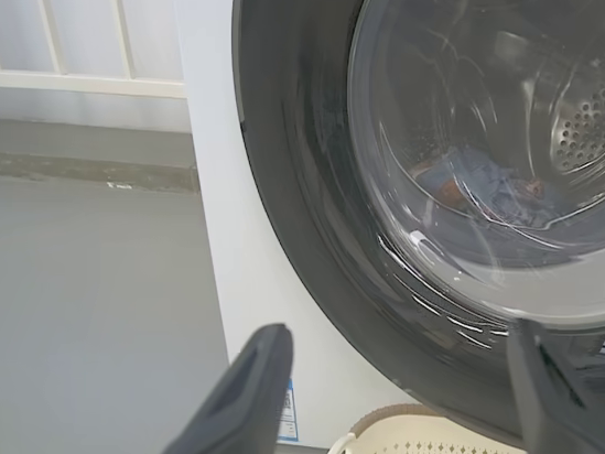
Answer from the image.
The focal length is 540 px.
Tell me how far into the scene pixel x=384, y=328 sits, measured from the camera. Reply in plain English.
The distance between the lens and pixel x=384, y=328 is 45.7 cm.
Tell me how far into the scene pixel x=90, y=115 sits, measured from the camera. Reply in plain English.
The distance between the lens and pixel x=90, y=115 is 143.6 cm.
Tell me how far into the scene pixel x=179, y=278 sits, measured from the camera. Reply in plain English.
The distance between the lens and pixel x=179, y=278 is 102.9 cm.
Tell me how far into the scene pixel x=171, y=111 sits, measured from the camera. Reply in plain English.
The distance between the lens and pixel x=171, y=111 is 138.3 cm.
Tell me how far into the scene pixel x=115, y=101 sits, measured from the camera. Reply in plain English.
The distance between the lens and pixel x=115, y=101 is 140.4 cm.
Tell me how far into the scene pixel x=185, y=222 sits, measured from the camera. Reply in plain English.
The distance between the lens and pixel x=185, y=222 is 123.0 cm.
